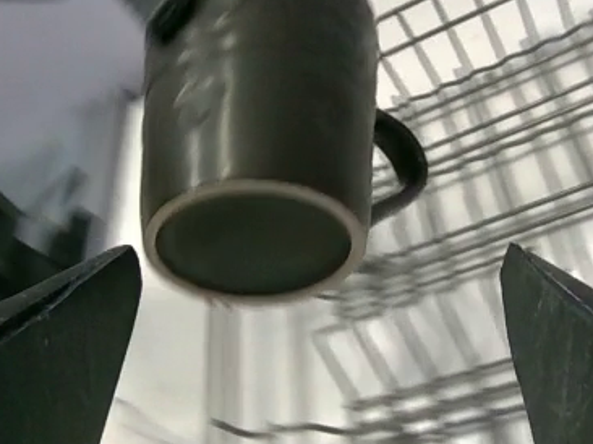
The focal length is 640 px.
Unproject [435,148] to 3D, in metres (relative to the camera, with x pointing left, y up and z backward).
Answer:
(-0.113, 0.060, -0.511)

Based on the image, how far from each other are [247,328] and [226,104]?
404mm

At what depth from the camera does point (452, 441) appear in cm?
39.0

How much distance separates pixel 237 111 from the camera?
0.134 metres

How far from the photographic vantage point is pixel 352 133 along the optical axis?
0.145m

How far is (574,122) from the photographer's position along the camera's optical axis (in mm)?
455

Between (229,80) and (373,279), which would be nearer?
(229,80)

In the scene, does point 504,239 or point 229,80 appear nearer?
point 229,80

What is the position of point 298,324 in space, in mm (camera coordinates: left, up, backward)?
(-3, -79, -498)

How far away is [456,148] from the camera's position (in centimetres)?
49.9

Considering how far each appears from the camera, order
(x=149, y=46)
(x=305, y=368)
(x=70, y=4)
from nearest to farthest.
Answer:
(x=149, y=46) < (x=305, y=368) < (x=70, y=4)

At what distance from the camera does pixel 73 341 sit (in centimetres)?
11.9

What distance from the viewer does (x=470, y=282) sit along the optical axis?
43.8 centimetres

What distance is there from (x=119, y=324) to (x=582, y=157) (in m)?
0.387

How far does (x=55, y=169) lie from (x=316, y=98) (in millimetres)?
740

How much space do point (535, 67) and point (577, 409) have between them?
1.488 feet

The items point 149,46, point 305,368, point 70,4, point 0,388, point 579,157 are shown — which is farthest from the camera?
point 70,4

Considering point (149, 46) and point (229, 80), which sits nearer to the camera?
point (229, 80)

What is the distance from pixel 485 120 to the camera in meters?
0.499

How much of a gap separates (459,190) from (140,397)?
31.1 cm

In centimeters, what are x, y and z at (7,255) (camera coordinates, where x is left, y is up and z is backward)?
(25.2, -2.8, -57.6)

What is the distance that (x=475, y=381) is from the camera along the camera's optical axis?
0.402 m

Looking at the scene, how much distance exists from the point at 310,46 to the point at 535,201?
1.113ft
